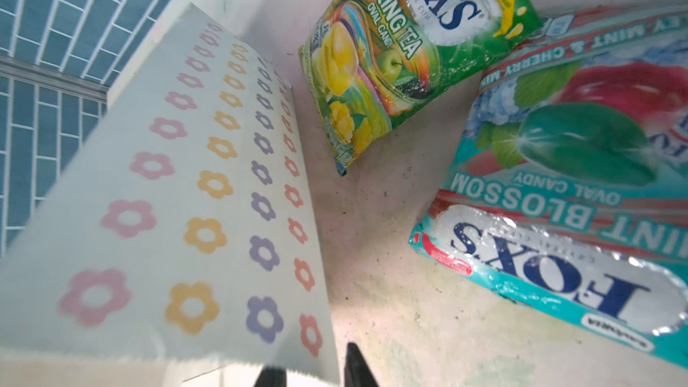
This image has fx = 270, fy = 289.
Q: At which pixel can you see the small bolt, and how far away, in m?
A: I don't see the small bolt anywhere in the frame.
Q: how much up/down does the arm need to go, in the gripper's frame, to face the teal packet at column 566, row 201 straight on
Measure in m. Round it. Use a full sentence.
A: Viewed through the wrist-mounted camera, the teal packet at column 566, row 201 is displaced vertically from the gripper's boresight by 0.03m up.
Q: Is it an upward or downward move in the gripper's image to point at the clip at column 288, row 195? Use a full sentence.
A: I can't tell, because I don't see any clip.
